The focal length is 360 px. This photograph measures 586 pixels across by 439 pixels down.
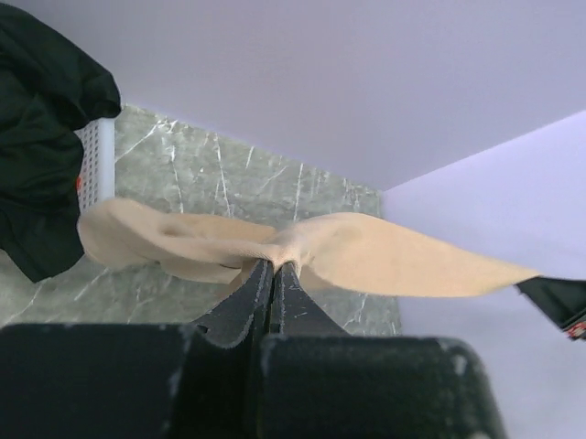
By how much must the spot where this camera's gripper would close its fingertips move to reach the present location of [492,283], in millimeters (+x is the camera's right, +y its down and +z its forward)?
(215, 46, 222)

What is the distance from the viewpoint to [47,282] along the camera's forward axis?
0.468 metres

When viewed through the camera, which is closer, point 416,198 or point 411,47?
point 411,47

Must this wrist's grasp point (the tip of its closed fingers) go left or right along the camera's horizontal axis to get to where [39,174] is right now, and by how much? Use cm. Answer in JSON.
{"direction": "left", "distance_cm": 28.8}

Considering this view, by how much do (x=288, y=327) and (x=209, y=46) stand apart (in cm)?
54.3

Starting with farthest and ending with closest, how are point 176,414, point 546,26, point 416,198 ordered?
point 416,198 > point 546,26 > point 176,414

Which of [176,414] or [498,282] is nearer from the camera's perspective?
[176,414]

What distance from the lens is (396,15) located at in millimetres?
504

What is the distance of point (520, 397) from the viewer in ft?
2.548

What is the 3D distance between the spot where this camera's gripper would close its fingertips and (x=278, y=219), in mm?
633

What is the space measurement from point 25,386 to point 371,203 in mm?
1053

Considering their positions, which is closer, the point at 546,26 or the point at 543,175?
the point at 546,26

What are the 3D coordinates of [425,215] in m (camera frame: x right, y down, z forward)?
(0.377, -0.018, 1.010)

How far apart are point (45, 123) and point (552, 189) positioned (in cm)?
94.9

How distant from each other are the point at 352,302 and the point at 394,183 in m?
0.403

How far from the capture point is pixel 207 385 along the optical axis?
0.143ft

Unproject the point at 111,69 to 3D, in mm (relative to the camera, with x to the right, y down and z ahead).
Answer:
(-279, -236, 548)

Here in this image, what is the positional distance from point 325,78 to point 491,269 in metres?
0.413

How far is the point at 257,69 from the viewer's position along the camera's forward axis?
579 millimetres

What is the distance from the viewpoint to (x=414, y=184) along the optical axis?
1.050 meters

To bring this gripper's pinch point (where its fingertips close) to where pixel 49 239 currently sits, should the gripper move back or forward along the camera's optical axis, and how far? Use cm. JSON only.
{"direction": "forward", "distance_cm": 23.4}

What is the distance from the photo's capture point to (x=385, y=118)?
0.746 meters

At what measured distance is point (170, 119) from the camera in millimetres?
666

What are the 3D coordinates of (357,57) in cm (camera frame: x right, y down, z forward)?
(10.6, -26.5, 57.3)

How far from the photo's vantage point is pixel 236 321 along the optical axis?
0.267ft

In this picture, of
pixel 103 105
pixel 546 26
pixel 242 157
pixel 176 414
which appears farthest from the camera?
pixel 242 157

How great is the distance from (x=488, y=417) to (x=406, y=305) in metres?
1.046
